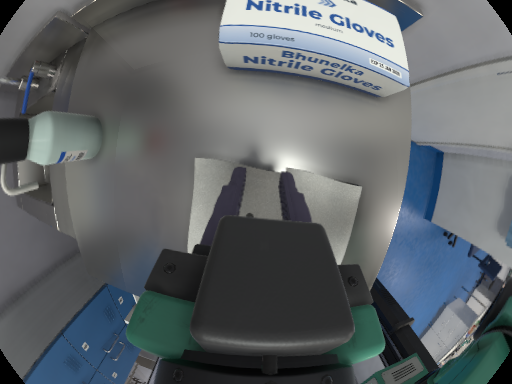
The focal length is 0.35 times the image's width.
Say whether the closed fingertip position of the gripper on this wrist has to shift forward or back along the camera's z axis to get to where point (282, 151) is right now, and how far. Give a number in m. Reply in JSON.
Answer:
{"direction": "forward", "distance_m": 0.041}

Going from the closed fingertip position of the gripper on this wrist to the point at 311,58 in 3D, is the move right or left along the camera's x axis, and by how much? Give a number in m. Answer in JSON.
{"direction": "right", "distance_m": 0.048}

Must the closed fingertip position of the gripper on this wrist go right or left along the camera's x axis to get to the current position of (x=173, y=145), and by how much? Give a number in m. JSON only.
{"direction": "left", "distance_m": 0.111}

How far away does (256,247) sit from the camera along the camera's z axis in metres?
0.041

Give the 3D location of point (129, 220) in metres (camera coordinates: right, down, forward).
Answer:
(-0.196, 0.044, 0.231)

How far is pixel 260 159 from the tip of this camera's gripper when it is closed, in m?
0.050

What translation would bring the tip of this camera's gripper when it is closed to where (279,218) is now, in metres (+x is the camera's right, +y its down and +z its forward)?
(0.023, 0.047, 0.055)

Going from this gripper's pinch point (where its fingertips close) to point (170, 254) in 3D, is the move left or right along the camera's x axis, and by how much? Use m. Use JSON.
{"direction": "left", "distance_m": 0.039}

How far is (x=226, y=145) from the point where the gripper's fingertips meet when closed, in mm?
71

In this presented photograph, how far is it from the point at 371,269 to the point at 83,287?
106.3 cm

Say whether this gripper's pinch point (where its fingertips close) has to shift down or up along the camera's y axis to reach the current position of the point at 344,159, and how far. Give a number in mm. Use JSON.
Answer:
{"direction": "up", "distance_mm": 28}

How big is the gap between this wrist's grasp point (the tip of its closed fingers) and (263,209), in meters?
0.064

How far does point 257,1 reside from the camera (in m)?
0.110

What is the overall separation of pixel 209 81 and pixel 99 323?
39.39 inches

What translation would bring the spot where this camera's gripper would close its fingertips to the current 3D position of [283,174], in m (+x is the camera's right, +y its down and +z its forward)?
(0.018, -0.002, -0.011)

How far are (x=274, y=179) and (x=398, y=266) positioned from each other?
1.923 meters

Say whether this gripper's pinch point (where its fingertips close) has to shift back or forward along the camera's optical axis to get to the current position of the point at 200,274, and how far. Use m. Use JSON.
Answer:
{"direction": "back", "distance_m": 0.113}

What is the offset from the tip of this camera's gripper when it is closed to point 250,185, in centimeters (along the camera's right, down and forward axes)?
(-1.3, 0.6, 4.7)

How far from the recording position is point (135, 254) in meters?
0.244

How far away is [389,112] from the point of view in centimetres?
19.4
